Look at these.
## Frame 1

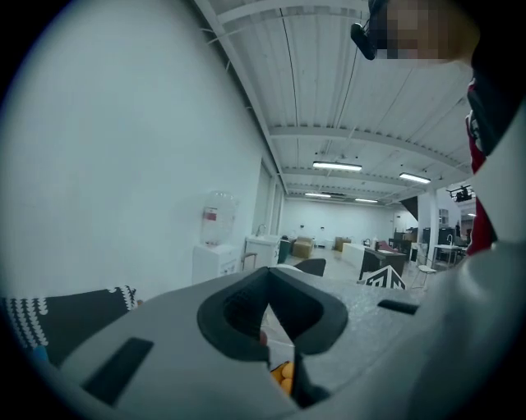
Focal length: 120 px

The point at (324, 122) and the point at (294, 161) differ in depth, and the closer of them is the point at (324, 122).
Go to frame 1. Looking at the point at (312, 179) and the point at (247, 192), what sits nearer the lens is the point at (247, 192).
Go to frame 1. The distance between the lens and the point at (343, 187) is 4.41 metres.
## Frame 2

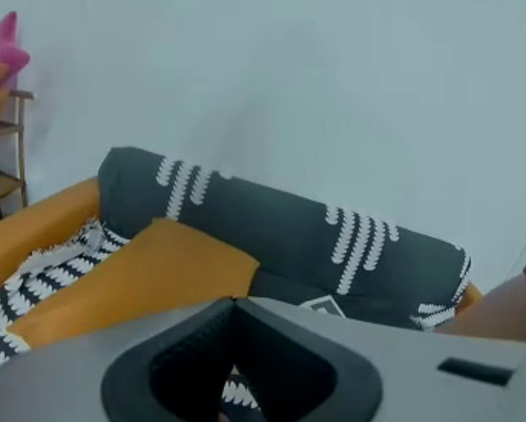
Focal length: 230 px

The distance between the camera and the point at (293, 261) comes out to 0.79 metres.
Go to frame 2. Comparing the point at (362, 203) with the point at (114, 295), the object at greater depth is the point at (362, 203).
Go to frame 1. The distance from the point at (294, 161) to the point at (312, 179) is 1.15 metres.
